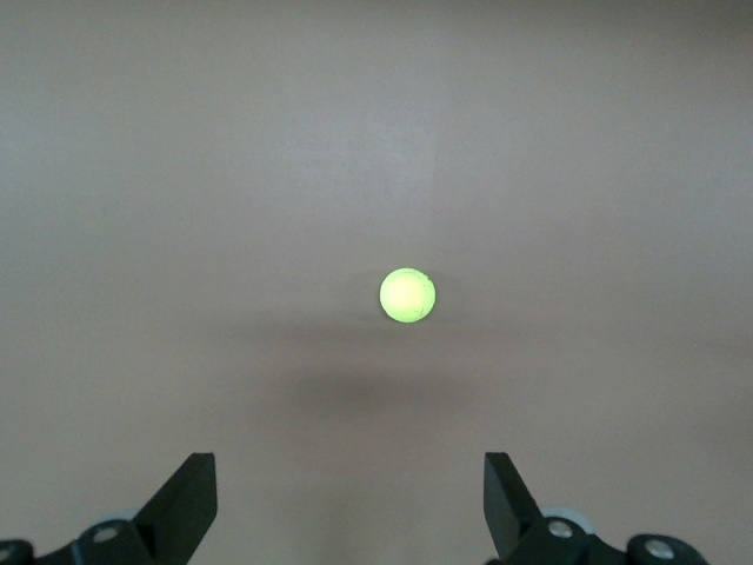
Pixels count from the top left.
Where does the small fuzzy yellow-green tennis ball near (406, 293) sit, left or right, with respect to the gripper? right
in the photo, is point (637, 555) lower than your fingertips yes
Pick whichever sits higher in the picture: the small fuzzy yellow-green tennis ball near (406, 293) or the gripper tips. the small fuzzy yellow-green tennis ball near (406, 293)
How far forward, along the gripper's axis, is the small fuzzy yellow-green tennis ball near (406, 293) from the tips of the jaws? 370 millimetres
